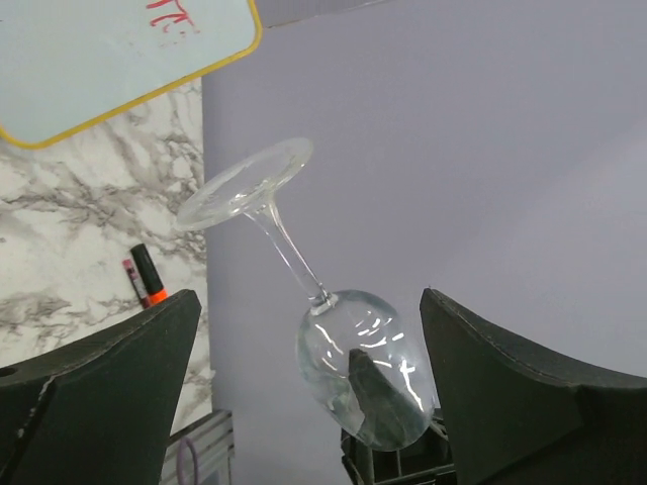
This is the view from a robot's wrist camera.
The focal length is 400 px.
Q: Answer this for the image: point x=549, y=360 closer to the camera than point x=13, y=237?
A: Yep.
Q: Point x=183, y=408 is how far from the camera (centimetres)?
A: 63.5 cm.
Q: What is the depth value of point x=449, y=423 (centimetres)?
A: 11.6 cm.
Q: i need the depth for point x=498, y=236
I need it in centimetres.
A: 64.3 cm.
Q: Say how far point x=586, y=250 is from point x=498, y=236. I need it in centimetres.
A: 12.8 cm.
